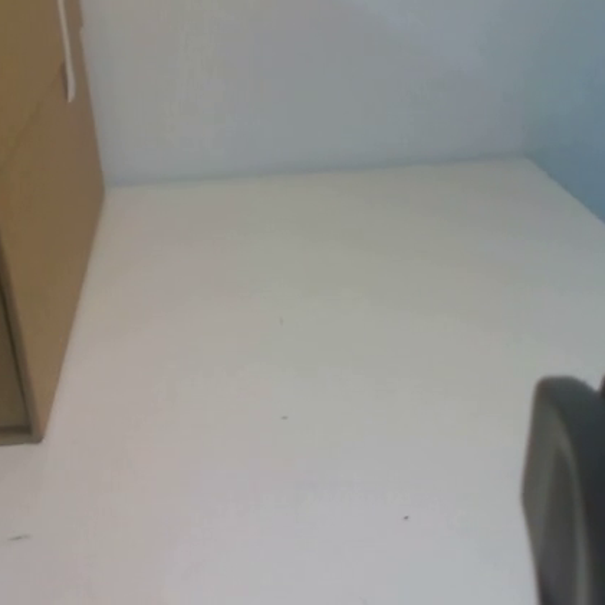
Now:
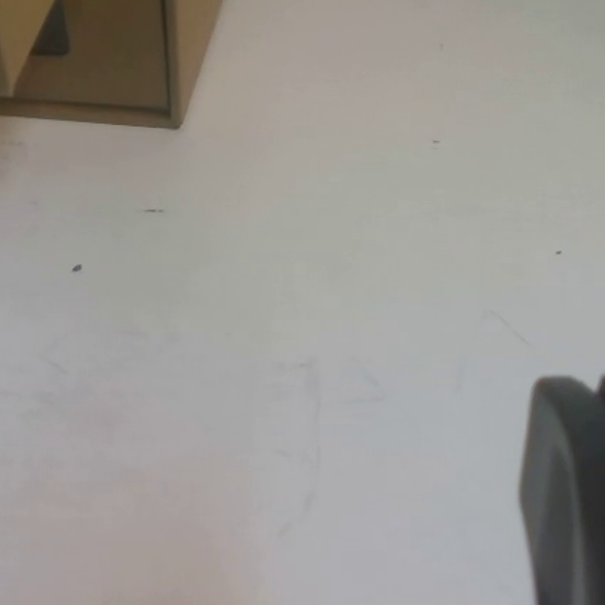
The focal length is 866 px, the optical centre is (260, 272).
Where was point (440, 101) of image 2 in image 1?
[281, 377]
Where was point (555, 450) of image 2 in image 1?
on the gripper
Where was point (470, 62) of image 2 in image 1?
[304, 335]
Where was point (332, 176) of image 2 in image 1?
[188, 469]
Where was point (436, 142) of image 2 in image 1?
[280, 420]
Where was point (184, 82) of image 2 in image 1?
[42, 397]
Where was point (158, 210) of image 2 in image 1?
[22, 535]
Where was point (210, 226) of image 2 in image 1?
[74, 544]
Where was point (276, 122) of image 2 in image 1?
[133, 421]
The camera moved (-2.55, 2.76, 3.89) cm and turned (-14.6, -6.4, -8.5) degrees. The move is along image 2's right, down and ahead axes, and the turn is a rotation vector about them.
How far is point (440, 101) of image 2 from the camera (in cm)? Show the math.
Same point in image 1: (281, 377)
Lens distortion: small
With the camera's turn undone = (281, 377) rotated by (14.6, 6.4, 8.5) degrees = (379, 165)
Disparity in y = 165 - 101 = 64 px
Pixels from centre = 165 - 272 = -107 px
Depth = (focal length * move down - pixels from centre * move ahead) / disparity = (866 * 2.76 - (-107) * 3.89) / 64 = (2390.16 - (-416.23)) / 64 = 2806.39 / 64 = 43.8 cm
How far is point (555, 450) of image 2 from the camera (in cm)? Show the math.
Same point in image 1: it moves with the camera, so can't triangulate
Estimated depth: about 10.2 cm
